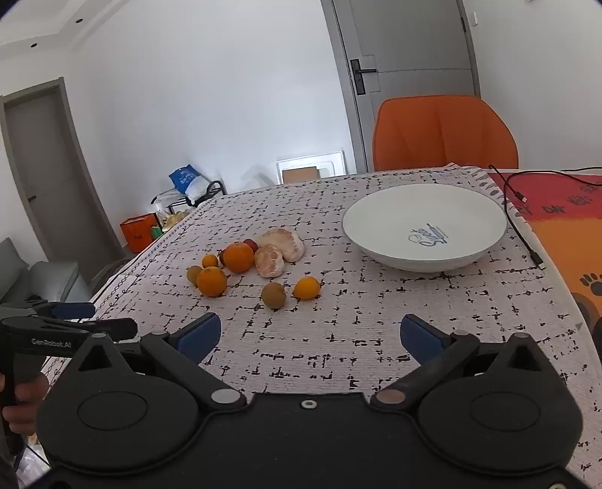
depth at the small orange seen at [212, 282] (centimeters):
32
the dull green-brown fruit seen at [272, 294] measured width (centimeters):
3
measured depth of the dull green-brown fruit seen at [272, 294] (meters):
0.28
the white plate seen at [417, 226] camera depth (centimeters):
36
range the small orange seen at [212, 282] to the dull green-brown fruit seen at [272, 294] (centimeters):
9
